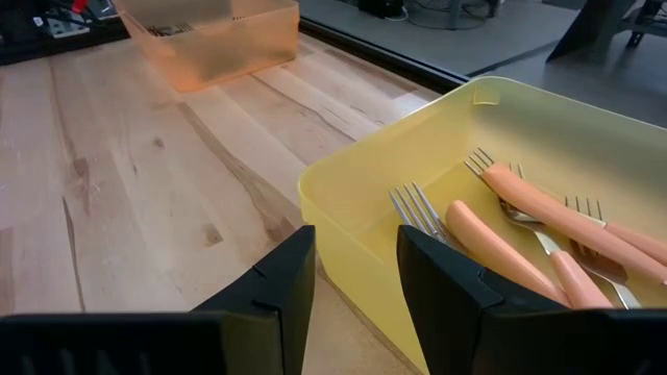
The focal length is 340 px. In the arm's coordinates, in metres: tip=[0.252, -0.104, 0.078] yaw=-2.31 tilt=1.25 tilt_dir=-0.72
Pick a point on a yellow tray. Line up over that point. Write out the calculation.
Yellow tray: pixel (344, 193)
Spot straight below the gripper: (365, 366)
Offset right in the picture ≈ -0.007 m
Offset up in the picture ≈ 0.079 m
Picture right, in the arm's axes = (cos(yaw), sin(yaw)) = (cos(-2.31), sin(-2.31)) = (-0.674, -0.739)
Picture up, in the arm's axes = (-sin(yaw), cos(yaw)) = (0.739, -0.674)
Move = offset right × picture right + offset up × picture up = -0.007 × (-0.674, -0.739) + 0.079 × (0.739, -0.674) = (0.063, -0.048) m
Goal = tip + move = (0.252, -0.104) + (0.063, -0.048) = (0.315, -0.152) m
Length of the move = √(0.063² + (-0.048)²) = 0.079 m
Lined up before moving (within 0.02 m)? 0.079 ≥ 0.02, so no
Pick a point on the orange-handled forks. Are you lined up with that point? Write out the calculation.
Orange-handled forks: pixel (563, 218)
Spot straight below the gripper: (365, 366)
Offset right in the picture ≈ 0.126 m
Offset up in the picture ≈ 0.076 m
Picture right, in the arm's axes = (cos(yaw), sin(yaw)) = (cos(-2.31), sin(-2.31)) = (-0.674, -0.739)
Picture up, in the arm's axes = (-sin(yaw), cos(yaw)) = (0.739, -0.674)
Move = offset right × picture right + offset up × picture up = 0.126 × (-0.674, -0.739) + 0.076 × (0.739, -0.674) = (-0.029, -0.144) m
Goal = tip + move = (0.252, -0.104) + (-0.029, -0.144) = (0.223, -0.248) m
Length of the move = √((-0.029)² + (-0.144)²) = 0.147 m
Lined up (within 0.02 m)? 0.147 ≥ 0.02, so no
